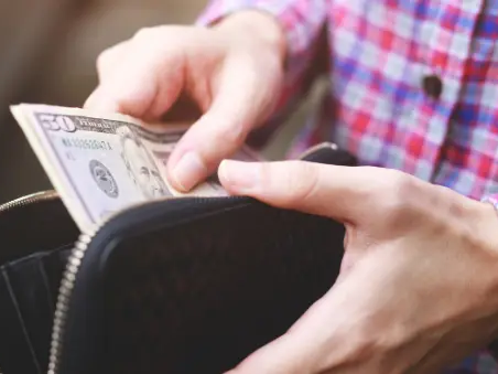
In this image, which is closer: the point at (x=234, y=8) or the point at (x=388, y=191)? Pretty sure it's the point at (x=388, y=191).
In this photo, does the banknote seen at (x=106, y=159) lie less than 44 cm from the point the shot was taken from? no
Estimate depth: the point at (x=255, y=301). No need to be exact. Somewhere near 56 cm.
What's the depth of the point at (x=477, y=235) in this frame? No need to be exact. About 55 cm.
